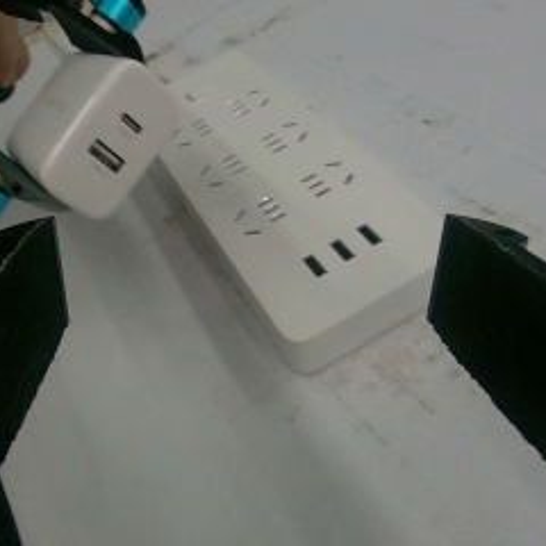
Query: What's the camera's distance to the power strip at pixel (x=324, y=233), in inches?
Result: 8.8 inches
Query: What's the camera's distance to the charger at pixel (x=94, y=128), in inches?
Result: 6.1 inches
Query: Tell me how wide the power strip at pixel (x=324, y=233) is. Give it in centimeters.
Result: 8.6 centimeters
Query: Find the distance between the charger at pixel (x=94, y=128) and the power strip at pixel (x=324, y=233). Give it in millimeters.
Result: 115 millimeters
